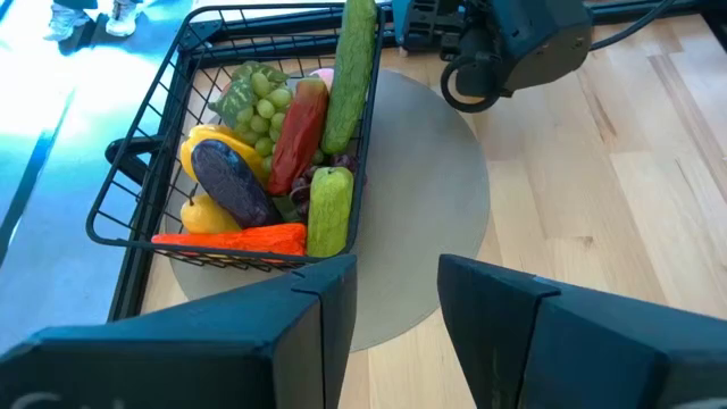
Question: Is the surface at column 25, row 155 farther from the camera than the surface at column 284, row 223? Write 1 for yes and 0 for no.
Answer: 1

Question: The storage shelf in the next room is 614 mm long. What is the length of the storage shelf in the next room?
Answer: The storage shelf in the next room is 614 mm long.

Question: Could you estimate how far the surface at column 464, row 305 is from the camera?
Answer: The distance between the lens and the surface at column 464, row 305 is 9.2 centimetres.

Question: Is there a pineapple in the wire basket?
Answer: No, there is no pineapple in the basket.

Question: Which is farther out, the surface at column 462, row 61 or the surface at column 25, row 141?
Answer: Between the surface at column 462, row 61 and the surface at column 25, row 141, the one lying at greater depth is the surface at column 25, row 141.

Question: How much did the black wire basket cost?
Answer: Can't tell from the photo.

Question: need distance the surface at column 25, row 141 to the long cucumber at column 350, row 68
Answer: From the surface at column 25, row 141 to the long cucumber at column 350, row 68 it is 203.7 centimetres.

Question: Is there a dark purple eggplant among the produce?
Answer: Yes, there is.

